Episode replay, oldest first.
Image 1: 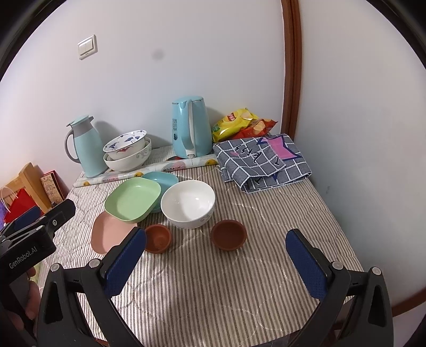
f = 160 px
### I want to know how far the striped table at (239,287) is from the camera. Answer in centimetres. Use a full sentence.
The striped table at (239,287) lies at roughly 25.9cm from the camera.

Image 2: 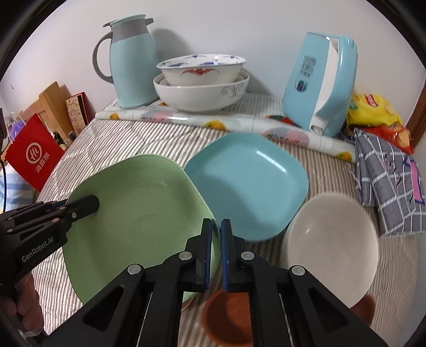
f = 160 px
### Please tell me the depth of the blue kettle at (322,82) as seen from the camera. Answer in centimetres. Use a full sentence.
The picture puts the blue kettle at (322,82) at a depth of 19.4cm.

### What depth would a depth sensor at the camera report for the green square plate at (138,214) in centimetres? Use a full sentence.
The range from the camera to the green square plate at (138,214) is 16.2cm.

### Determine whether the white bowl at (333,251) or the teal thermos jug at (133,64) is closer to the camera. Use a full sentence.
In this photo, of the white bowl at (333,251) and the teal thermos jug at (133,64), the one closer to the camera is the white bowl.

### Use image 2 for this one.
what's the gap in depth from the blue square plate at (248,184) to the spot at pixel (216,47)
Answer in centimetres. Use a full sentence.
The range offset of the spot at pixel (216,47) beyond the blue square plate at (248,184) is 8.9cm.

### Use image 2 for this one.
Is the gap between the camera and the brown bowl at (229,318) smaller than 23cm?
yes

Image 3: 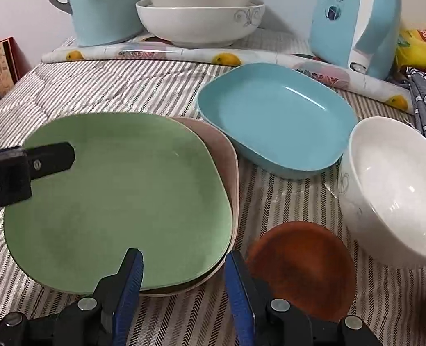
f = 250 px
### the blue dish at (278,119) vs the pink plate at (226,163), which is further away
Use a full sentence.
Of the blue dish at (278,119) and the pink plate at (226,163), the one sitting further away is the blue dish.

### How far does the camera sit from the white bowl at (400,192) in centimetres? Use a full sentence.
Measured from the camera, the white bowl at (400,192) is 18.1cm away.

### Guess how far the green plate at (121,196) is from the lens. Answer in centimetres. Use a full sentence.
The range from the camera to the green plate at (121,196) is 17.0cm.

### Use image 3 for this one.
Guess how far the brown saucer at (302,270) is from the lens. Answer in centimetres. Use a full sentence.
Looking through the camera, the brown saucer at (302,270) is about 15.2cm away.

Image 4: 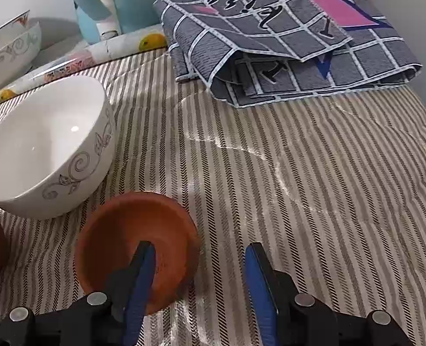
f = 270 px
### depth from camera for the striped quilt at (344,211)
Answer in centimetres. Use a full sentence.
The striped quilt at (344,211) is at a depth of 16.3cm.

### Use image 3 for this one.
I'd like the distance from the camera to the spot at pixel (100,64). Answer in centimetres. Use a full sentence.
The estimated depth of the spot at pixel (100,64) from the camera is 33.9cm.

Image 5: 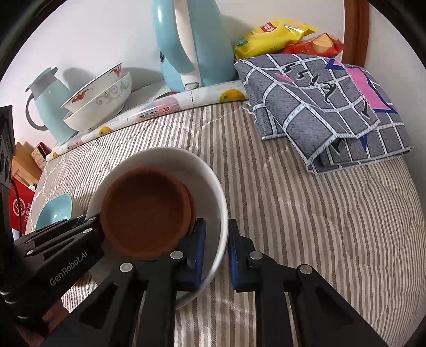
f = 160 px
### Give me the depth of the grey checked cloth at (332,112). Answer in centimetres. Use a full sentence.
Along the camera's viewing axis, the grey checked cloth at (332,112) is 15.0cm out.

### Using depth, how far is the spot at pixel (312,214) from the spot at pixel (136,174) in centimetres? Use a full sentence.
The distance separating the spot at pixel (312,214) and the spot at pixel (136,174) is roughly 16.1cm.

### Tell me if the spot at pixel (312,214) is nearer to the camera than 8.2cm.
no

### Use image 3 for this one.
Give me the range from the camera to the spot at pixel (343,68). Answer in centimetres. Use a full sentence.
The camera depth at the spot at pixel (343,68) is 28.7cm.

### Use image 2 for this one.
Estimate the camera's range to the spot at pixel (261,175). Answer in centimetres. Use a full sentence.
The distance from the camera to the spot at pixel (261,175) is 22.3cm.

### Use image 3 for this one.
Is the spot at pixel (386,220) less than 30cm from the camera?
yes

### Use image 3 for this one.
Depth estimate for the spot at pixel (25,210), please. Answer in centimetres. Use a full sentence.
The estimated depth of the spot at pixel (25,210) from the camera is 12.9cm.

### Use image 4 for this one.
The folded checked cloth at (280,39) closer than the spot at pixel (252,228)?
no

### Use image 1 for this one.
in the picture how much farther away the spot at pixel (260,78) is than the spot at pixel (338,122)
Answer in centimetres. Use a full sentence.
The camera's distance to the spot at pixel (260,78) is greater than its distance to the spot at pixel (338,122) by 16.5cm.

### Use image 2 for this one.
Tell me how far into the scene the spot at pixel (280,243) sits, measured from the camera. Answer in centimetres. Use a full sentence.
Relative to the camera, the spot at pixel (280,243) sits at a depth of 17.5cm.

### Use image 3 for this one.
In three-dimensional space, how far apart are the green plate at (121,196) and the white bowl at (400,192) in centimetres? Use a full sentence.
In the real scene, the green plate at (121,196) and the white bowl at (400,192) are separated by 23.5cm, point to point.

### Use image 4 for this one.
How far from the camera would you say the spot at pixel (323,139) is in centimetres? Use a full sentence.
The distance between the camera and the spot at pixel (323,139) comes out to 20.1cm.

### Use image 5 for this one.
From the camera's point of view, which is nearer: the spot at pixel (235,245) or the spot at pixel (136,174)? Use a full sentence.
Of the spot at pixel (235,245) and the spot at pixel (136,174), the one in front from the camera's view is the spot at pixel (235,245).

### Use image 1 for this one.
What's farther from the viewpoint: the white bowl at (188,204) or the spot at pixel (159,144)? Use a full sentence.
Seen from the camera, of the white bowl at (188,204) and the spot at pixel (159,144) the further one is the spot at pixel (159,144).

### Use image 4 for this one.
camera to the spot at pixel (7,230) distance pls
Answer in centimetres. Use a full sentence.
The z-distance from the camera to the spot at pixel (7,230) is 18.0cm.

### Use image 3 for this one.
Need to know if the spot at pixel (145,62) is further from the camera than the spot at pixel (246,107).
yes

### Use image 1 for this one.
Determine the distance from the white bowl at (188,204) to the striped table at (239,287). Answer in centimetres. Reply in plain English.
Straight-line distance, the white bowl at (188,204) to the striped table at (239,287): 23.0cm.

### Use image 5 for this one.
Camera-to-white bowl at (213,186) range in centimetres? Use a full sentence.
From where the picture was taken, the white bowl at (213,186) is about 10.4cm away.

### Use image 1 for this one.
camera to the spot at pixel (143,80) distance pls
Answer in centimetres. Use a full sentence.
Measured from the camera, the spot at pixel (143,80) is 48.9cm away.

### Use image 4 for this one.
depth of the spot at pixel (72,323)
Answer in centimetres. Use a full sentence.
Looking through the camera, the spot at pixel (72,323) is about 5.9cm away.

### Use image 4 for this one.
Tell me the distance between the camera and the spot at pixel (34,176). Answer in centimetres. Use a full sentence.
Measured from the camera, the spot at pixel (34,176) is 19.1cm away.

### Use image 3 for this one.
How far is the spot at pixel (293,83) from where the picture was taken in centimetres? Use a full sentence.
The spot at pixel (293,83) sits 27.0cm from the camera.

